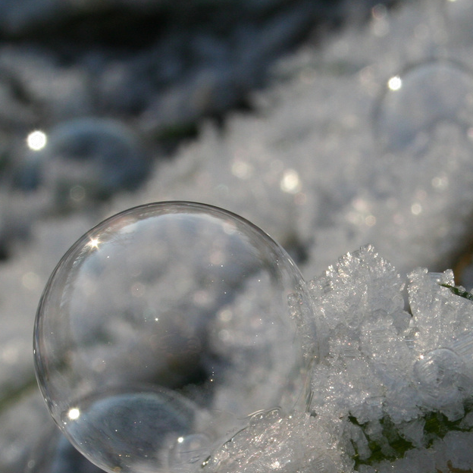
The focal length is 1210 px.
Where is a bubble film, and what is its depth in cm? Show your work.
Position in the image: (170, 339)
Endpoints: (67, 433), (275, 244)
Apparent size = sqrt((275 - 67)**2 + (433 - 244)**2) = 281 px
Physical size ~ 3.3 cm
Distance = focal length * physical size / apparent size = 1210 * 3.3 / 281 = 14.2 cm
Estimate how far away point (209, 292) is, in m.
0.14
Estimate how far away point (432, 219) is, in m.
0.18
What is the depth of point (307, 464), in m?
0.12
